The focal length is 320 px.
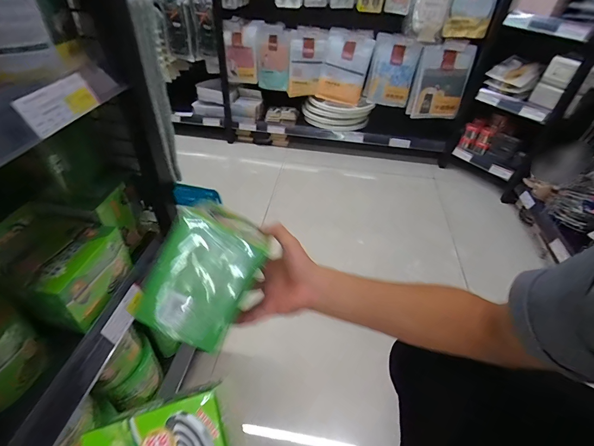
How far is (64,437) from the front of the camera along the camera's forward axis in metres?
0.480

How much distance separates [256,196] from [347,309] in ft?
5.992

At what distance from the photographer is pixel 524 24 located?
1.168 m

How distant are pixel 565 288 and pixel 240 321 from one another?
355mm

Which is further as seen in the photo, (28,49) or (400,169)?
(400,169)

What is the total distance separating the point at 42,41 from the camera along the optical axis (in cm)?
34.6

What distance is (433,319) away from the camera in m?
0.402

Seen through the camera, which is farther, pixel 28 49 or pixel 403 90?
pixel 403 90

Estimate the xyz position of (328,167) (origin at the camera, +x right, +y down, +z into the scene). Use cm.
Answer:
(17.2, -30.1, 174.0)

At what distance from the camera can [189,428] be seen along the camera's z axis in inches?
12.41

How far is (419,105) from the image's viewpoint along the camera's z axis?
5.028 ft

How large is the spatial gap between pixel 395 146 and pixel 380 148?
74mm

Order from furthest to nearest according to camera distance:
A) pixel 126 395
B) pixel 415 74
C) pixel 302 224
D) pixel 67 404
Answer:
pixel 302 224 > pixel 415 74 > pixel 126 395 > pixel 67 404

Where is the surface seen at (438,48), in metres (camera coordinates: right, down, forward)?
(0.596, -0.735, 1.356)

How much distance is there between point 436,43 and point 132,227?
1.396m

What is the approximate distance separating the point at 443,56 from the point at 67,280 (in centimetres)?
153.5

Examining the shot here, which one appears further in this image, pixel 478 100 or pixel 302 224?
pixel 302 224

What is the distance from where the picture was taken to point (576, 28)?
1.059 m

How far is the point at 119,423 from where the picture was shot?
1.035 ft

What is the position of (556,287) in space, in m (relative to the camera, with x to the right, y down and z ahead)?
(0.221, 0.055, 0.274)

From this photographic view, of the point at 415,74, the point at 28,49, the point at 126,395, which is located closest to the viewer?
the point at 28,49

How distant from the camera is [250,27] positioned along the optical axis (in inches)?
54.78

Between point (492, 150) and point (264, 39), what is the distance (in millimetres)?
1141
